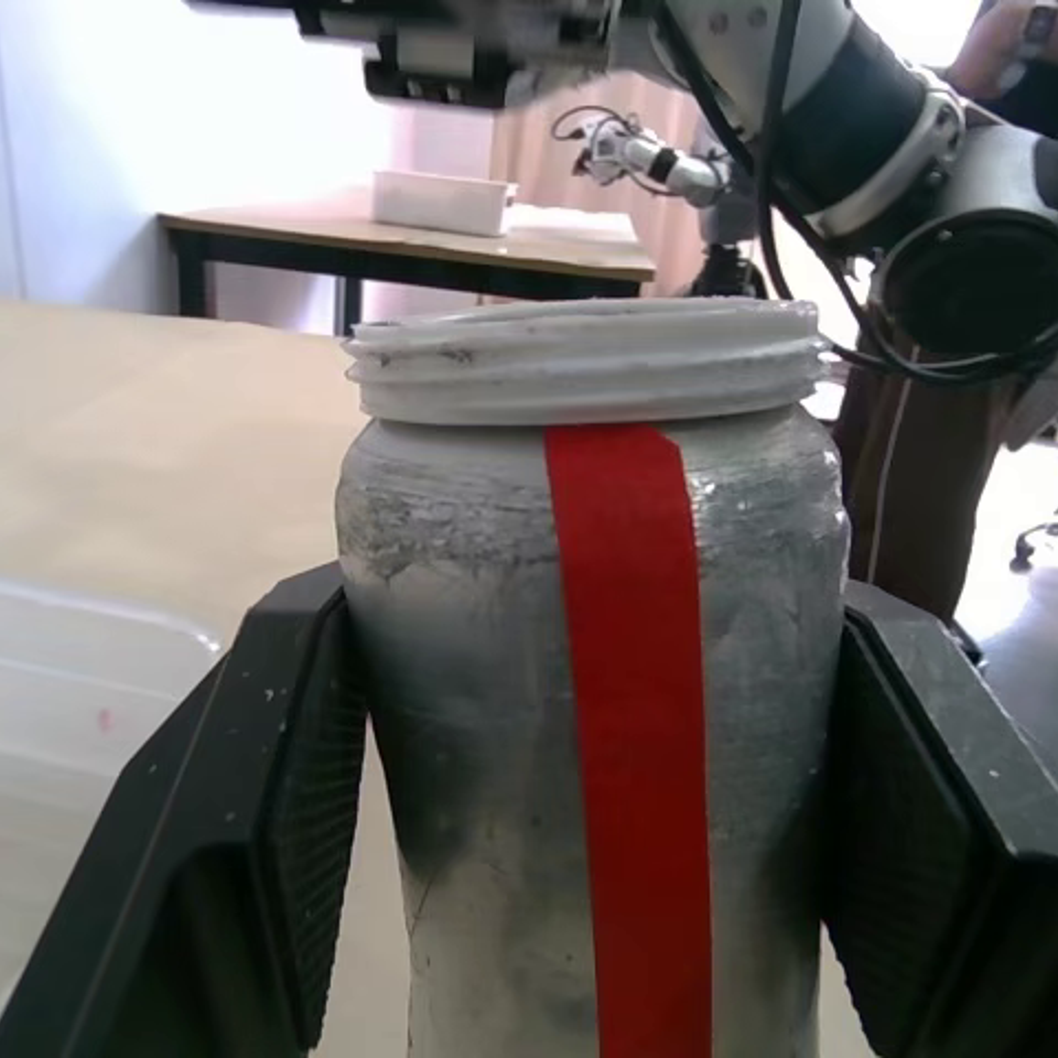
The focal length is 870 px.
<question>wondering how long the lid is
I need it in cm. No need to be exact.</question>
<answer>4 centimeters.</answer>
